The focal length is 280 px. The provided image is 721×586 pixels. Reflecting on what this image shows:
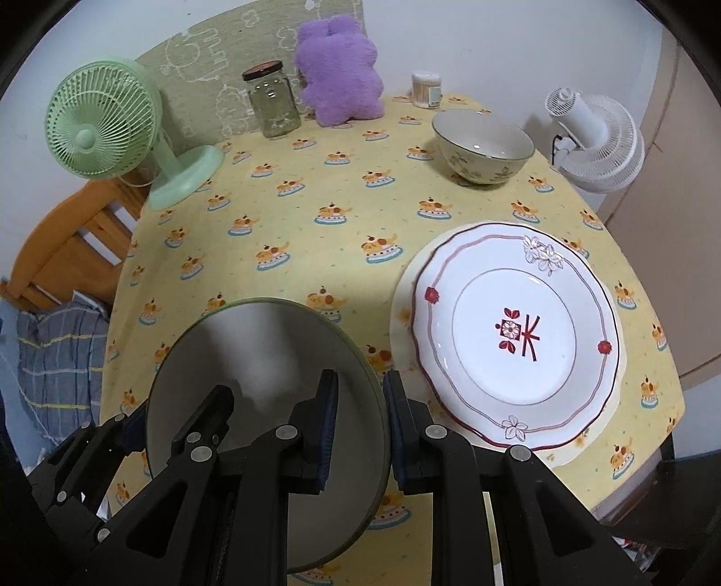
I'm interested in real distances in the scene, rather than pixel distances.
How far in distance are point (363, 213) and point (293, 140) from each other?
0.771ft

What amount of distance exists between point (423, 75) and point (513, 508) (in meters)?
0.571

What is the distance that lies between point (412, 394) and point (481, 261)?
0.119 m

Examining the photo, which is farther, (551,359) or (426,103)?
(426,103)

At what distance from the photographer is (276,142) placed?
1.328 ft

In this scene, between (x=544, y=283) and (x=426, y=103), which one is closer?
(x=544, y=283)

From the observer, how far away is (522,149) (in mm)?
249

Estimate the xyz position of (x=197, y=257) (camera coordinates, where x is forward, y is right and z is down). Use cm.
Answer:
(30.4, -20.2, -6.5)

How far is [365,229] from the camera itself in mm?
285

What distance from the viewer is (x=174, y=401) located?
0.403 feet

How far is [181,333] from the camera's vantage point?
25.8cm

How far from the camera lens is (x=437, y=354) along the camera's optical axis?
0.562 ft

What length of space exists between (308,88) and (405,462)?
20.29 inches

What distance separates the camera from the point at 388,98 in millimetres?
448

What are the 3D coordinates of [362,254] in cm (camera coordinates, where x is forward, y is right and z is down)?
(27.1, 0.4, -5.4)

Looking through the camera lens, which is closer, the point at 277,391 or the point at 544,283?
the point at 277,391

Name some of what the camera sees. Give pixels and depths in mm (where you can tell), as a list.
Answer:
- white red-patterned plate (514, 334): 191 mm
- white fan (595, 140)
- empty floral cream bowl (482, 147): 297 mm
- purple plush toy (341, 70): 321 mm
- lidded glass jar (271, 102)
- green fan (108, 131)

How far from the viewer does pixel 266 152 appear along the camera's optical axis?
15.49 inches
